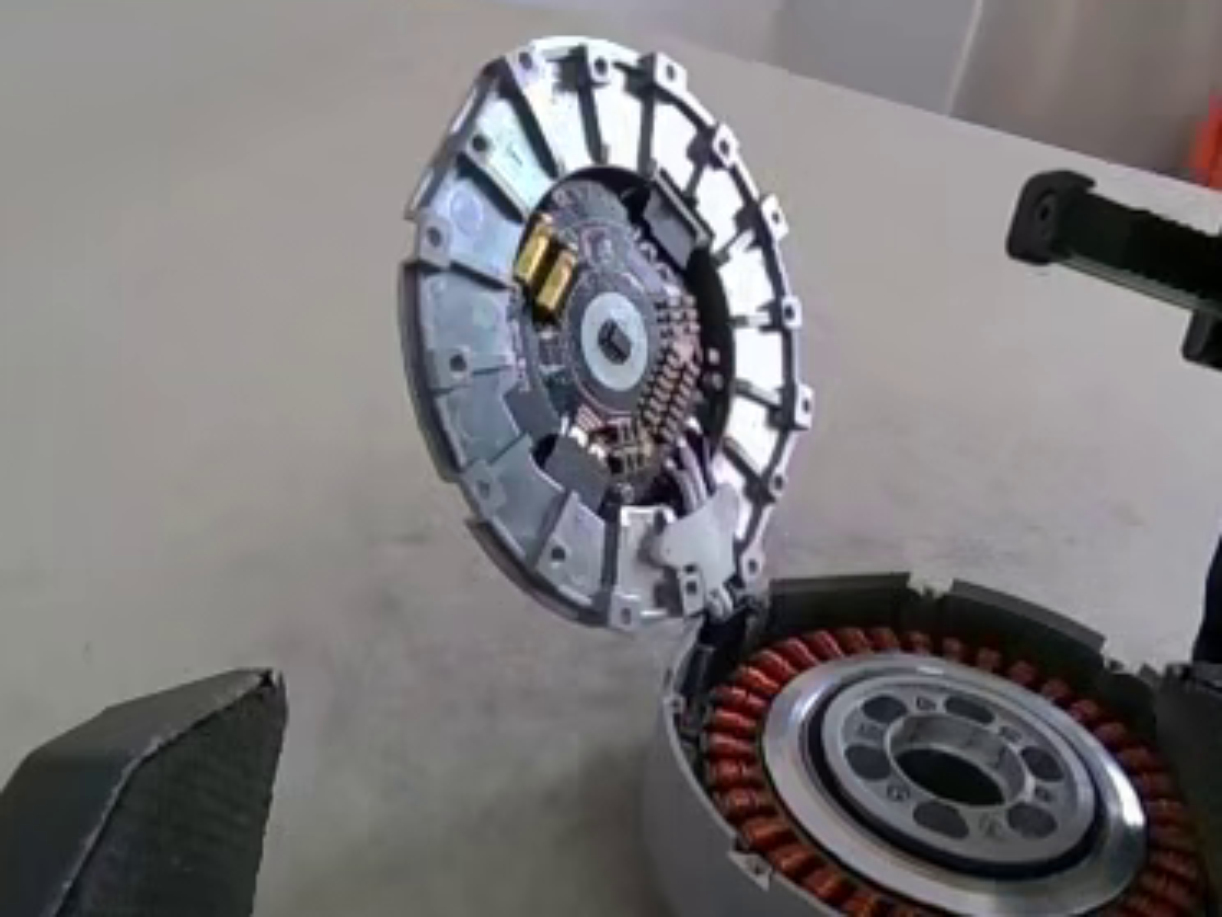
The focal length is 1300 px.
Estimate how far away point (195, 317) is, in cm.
34.9
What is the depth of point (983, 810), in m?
0.195
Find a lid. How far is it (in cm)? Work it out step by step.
Location: (602, 366)
Endpoints: (553, 42), (650, 622)
Apparent span = √((650 − 553)² + (622 − 42)²) = 588 px
Physical span ≈ 8.8 cm
Depth = focal length × physical span / apparent span = 1300 × 8.8 / 588 = 19.5 cm
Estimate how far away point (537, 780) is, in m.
0.226
